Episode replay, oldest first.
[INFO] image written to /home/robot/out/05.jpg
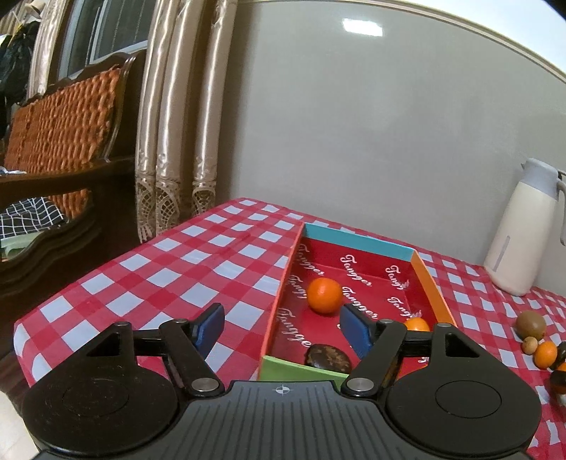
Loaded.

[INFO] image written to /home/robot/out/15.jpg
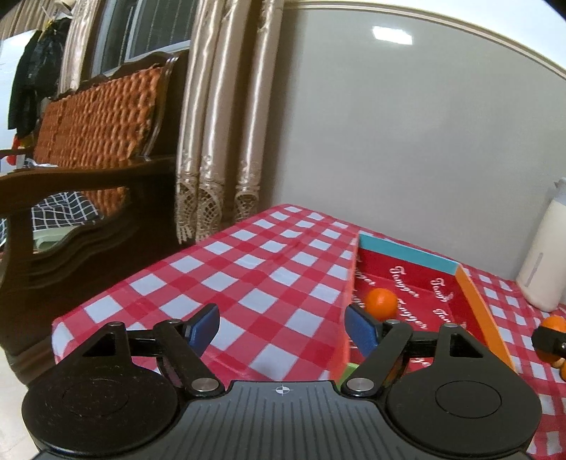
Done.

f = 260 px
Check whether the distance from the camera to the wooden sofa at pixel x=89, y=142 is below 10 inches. No.
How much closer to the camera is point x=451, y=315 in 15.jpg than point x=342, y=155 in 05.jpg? 9.5 inches.
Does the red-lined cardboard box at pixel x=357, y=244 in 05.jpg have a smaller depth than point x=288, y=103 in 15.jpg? Yes.
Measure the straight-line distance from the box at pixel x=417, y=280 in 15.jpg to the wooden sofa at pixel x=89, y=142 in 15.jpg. 42.0 inches.
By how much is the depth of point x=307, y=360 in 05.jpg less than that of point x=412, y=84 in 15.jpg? 10.0 inches.
